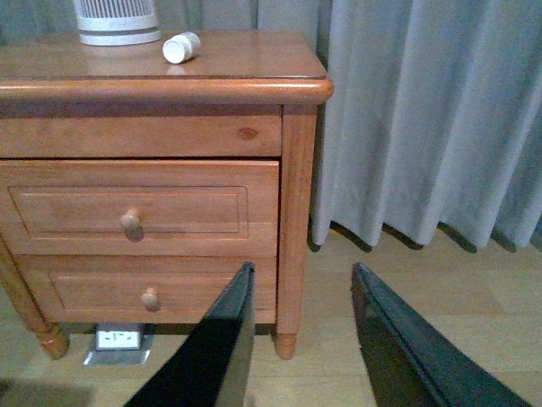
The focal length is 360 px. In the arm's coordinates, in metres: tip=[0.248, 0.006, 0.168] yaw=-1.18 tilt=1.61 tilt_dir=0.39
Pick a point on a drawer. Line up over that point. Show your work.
Drawer: pixel (191, 207)
Spot straight below the gripper: below the image
Error right in the image ≈ -0.118 m
Error up in the image ≈ 0.319 m
Image right, in the arm's axes = (cos(yaw), sin(yaw)) = (cos(-1.18), sin(-1.18)) = (0.381, -0.925)
Image up, in the arm's axes = (-sin(yaw), cos(yaw)) = (0.925, 0.381)
Move = error right × image right + error up × image up = -0.118 × (0.381, -0.925) + 0.319 × (0.925, 0.381) = (0.250, 0.231) m
New position = tip + move = (0.248, 0.006) + (0.250, 0.231) = (0.498, 0.237) m
Length of the move = √(0.250² + 0.231²) = 0.340 m
Lined up to begin with (within 0.02 m)? 0.340 ≥ 0.02, so no
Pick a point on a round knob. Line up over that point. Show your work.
Round knob: pixel (130, 224)
Spot straight below the gripper: below the image
Error right in the image ≈ -0.198 m
Error up in the image ≈ 0.309 m
Image right, in the arm's axes = (cos(yaw), sin(yaw)) = (cos(-1.18), sin(-1.18)) = (0.381, -0.925)
Image up, in the arm's axes = (-sin(yaw), cos(yaw)) = (0.925, 0.381)
Move = error right × image right + error up × image up = -0.198 × (0.381, -0.925) + 0.309 × (0.925, 0.381) = (0.210, 0.301) m
New position = tip + move = (0.248, 0.006) + (0.210, 0.301) = (0.458, 0.307) m
Length of the move = √(0.210² + 0.301²) = 0.367 m
Lined up to begin with (within 0.02 m)? 0.367 ≥ 0.02, so no
